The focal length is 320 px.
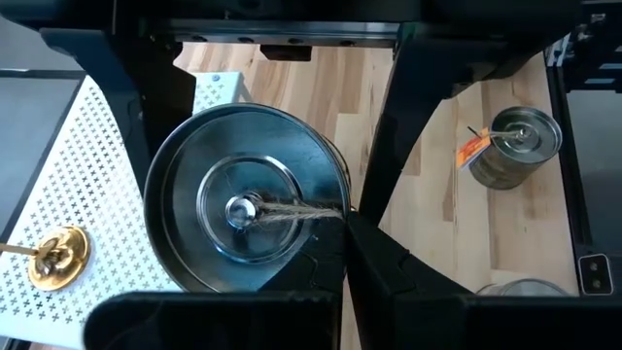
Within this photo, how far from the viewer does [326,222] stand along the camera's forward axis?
9.7 centimetres

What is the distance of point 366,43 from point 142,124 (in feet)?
0.30

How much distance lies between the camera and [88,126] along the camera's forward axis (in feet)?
1.30

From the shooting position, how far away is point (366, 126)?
506mm

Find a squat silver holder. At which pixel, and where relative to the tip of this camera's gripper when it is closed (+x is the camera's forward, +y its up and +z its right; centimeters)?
(247, 198), offset (0.2, 1.2, -3.3)

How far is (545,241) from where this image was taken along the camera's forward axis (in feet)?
1.30

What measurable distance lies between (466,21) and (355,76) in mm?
481

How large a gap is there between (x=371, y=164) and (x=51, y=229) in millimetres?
391

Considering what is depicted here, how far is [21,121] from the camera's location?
190.8 cm

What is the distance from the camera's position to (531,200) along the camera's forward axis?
41.9 centimetres

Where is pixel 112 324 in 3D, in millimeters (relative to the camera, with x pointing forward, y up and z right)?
(36, -17, -23)

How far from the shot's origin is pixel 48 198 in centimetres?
36.3

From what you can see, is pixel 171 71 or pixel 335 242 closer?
pixel 335 242

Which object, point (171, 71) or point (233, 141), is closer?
point (233, 141)

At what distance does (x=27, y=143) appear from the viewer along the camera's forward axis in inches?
71.81

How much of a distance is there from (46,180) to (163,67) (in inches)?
14.00

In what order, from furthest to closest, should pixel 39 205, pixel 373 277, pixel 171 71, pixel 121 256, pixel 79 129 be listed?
1. pixel 79 129
2. pixel 39 205
3. pixel 121 256
4. pixel 171 71
5. pixel 373 277

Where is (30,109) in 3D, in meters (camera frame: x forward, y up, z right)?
(1.939, 0.426, -1.759)
